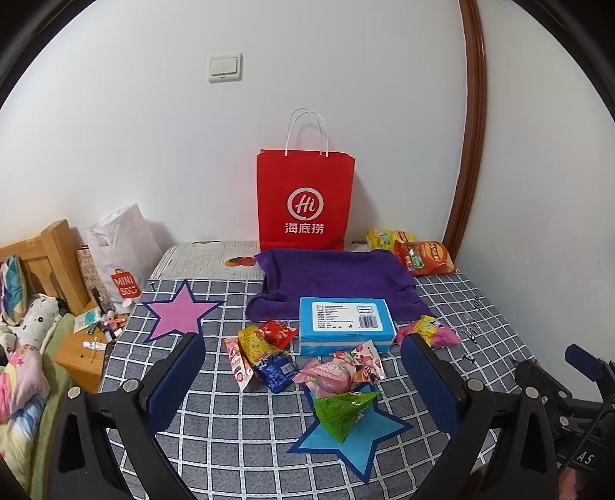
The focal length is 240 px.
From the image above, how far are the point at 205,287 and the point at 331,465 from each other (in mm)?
429

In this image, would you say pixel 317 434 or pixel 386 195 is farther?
pixel 386 195

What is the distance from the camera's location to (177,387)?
74mm

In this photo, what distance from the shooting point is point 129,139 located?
1.556ft

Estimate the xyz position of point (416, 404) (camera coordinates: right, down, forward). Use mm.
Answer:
(175, 211, 289)

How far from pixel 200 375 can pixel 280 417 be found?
143mm

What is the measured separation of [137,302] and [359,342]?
1.537 feet

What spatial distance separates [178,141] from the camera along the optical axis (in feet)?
1.697

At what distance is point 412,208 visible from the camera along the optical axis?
2.385 ft

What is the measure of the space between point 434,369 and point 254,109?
65.2 centimetres

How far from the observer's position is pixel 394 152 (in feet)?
2.026

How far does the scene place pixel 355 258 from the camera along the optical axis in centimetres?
60.4

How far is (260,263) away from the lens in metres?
0.545

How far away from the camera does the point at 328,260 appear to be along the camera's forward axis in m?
0.601

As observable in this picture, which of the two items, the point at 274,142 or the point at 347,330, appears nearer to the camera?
the point at 347,330

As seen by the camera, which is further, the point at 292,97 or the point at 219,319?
the point at 292,97

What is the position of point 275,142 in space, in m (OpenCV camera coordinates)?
(-0.075, -0.335, 0.566)
